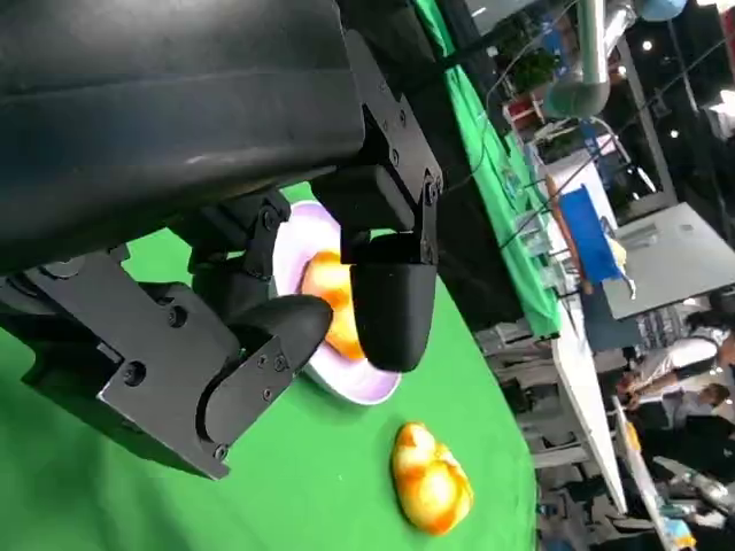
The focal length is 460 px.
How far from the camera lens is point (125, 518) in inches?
8.47

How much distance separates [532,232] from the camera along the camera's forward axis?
101.1 centimetres

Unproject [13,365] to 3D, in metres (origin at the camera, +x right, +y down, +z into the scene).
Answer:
(-0.159, 0.039, 0.197)

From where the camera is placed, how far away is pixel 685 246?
132.9 centimetres

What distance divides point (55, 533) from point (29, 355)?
0.08 metres

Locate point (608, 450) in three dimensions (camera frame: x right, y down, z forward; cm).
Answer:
(73.8, 54.9, 141.3)

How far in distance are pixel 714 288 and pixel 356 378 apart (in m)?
1.19

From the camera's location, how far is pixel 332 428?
370 millimetres

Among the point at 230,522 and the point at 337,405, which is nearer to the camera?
the point at 230,522

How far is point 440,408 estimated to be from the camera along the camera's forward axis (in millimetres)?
558

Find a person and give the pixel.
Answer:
(689, 367)

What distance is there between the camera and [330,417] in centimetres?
37.1

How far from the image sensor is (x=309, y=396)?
35.9cm

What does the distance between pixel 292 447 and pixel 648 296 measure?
123.1cm

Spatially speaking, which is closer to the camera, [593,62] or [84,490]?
[84,490]

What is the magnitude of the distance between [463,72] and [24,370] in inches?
39.09

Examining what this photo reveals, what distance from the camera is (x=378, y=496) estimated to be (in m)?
0.39
